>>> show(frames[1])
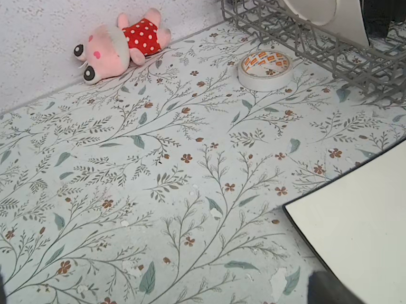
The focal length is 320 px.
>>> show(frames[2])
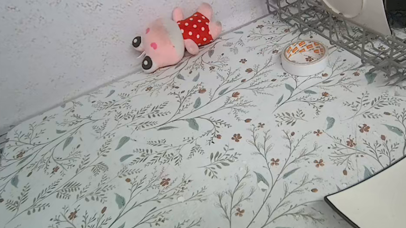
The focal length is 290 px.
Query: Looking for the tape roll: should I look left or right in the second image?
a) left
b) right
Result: b
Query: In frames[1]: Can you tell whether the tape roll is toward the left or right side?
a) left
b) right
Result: b
